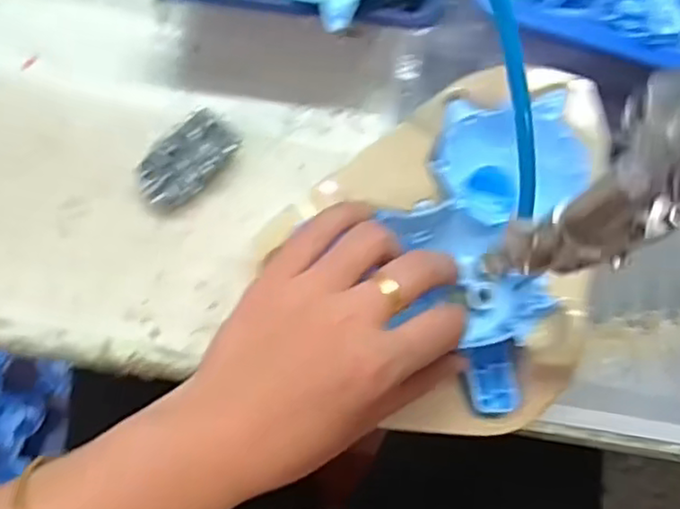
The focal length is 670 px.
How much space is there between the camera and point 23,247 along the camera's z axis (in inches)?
13.78

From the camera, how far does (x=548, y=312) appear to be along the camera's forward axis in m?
0.310

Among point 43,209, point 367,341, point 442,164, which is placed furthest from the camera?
point 43,209

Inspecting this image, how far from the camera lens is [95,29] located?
366 millimetres

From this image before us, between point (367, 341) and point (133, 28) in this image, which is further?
point (133, 28)

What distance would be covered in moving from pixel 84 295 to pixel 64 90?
113 millimetres

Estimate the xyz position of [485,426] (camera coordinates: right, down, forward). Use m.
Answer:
(0.070, 0.082, 0.319)

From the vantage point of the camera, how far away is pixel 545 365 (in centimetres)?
30.7

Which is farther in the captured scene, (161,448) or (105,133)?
(105,133)

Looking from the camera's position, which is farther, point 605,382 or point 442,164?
point 605,382

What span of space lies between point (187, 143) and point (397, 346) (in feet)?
0.533

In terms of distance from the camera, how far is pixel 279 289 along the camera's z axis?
278mm

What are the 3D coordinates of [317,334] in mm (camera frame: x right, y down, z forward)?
(-9, 32, 262)

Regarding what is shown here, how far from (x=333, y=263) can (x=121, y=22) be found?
201 mm

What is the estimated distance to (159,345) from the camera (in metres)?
0.348

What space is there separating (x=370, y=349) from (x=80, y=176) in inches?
7.86

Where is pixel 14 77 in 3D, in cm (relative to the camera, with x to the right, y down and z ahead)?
(-17.5, -9.6, 36.0)

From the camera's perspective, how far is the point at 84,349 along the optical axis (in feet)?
1.122

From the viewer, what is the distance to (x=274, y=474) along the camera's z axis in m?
0.270

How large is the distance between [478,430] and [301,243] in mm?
126

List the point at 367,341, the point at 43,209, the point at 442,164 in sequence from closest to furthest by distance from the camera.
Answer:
the point at 367,341 → the point at 442,164 → the point at 43,209

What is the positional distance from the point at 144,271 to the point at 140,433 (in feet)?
0.360

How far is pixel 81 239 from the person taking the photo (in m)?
0.354
